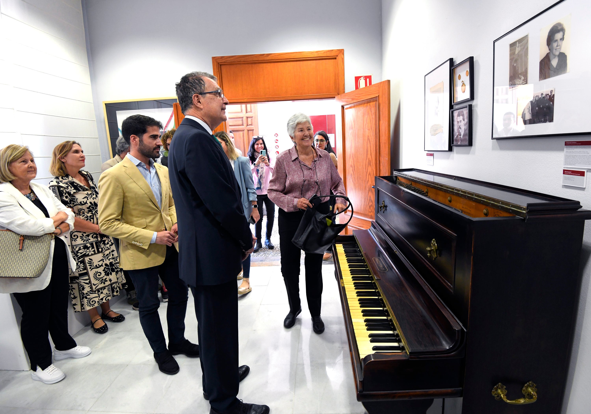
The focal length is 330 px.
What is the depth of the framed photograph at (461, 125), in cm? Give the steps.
Endpoints: (462, 105), (462, 146)
True size: about 23.5 cm
Apparent size = 146 - 105 = 41 px
Depth = focal length * true size / apparent size = 330 * 23.5 / 41 = 189.1 cm
